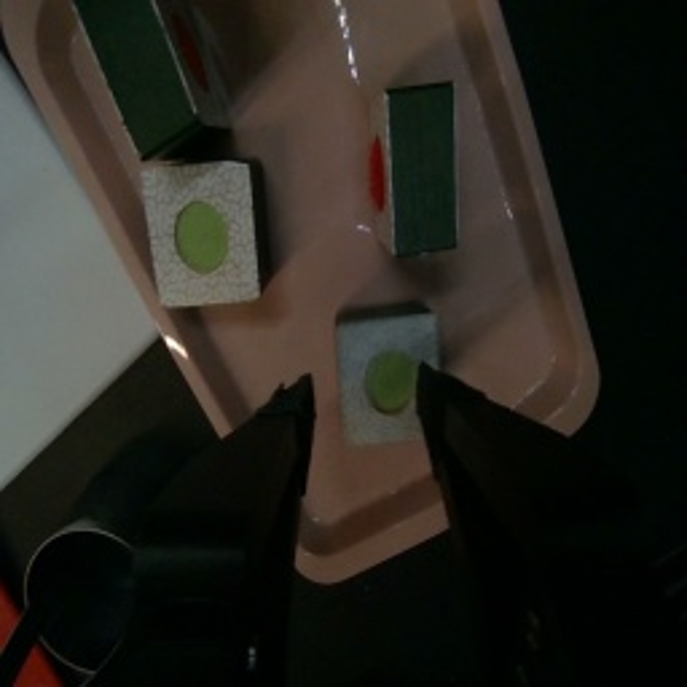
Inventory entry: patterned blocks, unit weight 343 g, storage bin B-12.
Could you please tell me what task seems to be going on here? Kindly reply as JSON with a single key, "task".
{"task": "grasping a small box-like block on a tray"}

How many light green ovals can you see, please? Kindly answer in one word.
Two

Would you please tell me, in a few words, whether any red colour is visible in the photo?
Yes, some red is visible.

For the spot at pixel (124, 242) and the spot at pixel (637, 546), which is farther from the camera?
spot at pixel (124, 242)

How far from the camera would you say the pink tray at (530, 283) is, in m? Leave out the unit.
0.177

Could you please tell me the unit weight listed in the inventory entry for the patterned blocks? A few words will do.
343 g per unit

